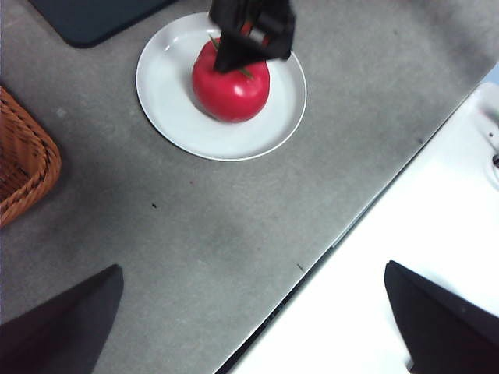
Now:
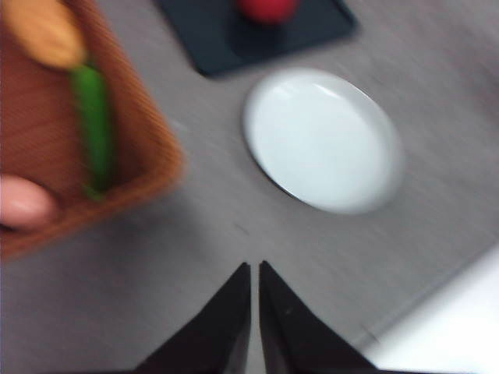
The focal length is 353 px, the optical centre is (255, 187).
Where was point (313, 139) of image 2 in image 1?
hidden
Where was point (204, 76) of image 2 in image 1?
[81, 47]
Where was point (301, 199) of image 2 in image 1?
[216, 159]
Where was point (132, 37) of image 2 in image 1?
out of view
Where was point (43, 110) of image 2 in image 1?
out of view
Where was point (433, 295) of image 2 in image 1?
[366, 220]
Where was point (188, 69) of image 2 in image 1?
[60, 44]
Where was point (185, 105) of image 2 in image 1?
[66, 86]
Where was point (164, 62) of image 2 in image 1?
[30, 42]
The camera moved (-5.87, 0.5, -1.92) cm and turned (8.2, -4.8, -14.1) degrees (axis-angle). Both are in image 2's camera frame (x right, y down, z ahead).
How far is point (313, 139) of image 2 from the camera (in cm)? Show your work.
Same point in image 1: hidden, so can't triangulate
Estimated depth ≈ 44.0 cm
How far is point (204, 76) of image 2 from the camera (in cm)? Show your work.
Same point in image 1: (81, 47)
Lens distortion: small
With the camera's turn undone = (81, 47) rotated by (-8.2, 4.8, 14.1) degrees = (153, 75)
Parallax in x = 153 − 204 = -51 px
Pixels from centre = 153 − 255 = -102 px
Depth = (focal length × move right − pixels from centre × move ahead) ÷ parallax = (353 × (-5.87) − (-102) × (-1.92)) ÷ (-51) = (-2072.11 − 195.84) ÷ (-51) = -2267.95 ÷ (-51) = 44.5 cm
